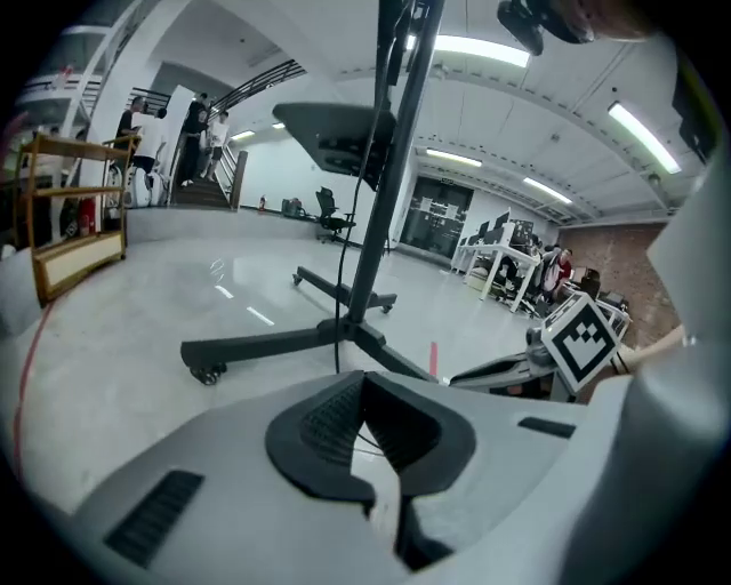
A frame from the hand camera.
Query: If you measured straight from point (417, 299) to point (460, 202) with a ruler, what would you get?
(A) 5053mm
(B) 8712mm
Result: (A)
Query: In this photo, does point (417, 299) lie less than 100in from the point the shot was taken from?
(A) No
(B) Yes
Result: (B)
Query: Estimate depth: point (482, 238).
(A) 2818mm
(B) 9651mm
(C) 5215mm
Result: (A)
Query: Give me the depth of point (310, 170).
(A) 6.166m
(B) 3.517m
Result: (B)
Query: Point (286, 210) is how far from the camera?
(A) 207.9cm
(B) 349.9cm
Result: (B)
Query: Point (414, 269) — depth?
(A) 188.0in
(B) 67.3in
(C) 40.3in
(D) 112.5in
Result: (D)
